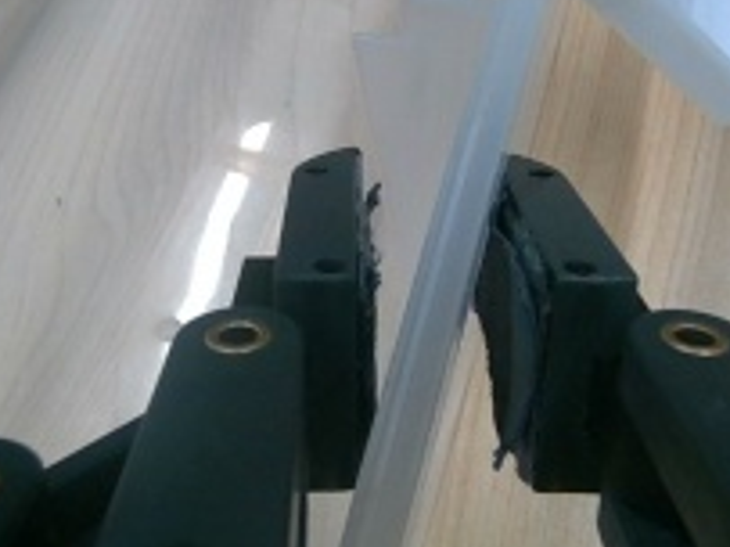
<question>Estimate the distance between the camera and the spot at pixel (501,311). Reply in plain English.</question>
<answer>Seen from the camera, the spot at pixel (501,311) lies at a depth of 3.7 inches.</answer>
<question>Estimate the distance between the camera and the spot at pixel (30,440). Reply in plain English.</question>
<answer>Seen from the camera, the spot at pixel (30,440) lies at a depth of 7.0 inches.</answer>
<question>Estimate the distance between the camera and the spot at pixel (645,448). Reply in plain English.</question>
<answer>Seen from the camera, the spot at pixel (645,448) lies at a depth of 3.0 inches.</answer>
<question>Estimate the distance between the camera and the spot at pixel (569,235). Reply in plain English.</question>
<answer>Seen from the camera, the spot at pixel (569,235) lies at a depth of 3.4 inches.</answer>
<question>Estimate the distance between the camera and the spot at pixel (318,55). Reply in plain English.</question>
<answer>Seen from the camera, the spot at pixel (318,55) lies at a depth of 8.6 inches.</answer>
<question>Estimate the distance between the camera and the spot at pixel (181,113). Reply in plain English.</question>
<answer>Seen from the camera, the spot at pixel (181,113) lies at a depth of 8.5 inches.</answer>
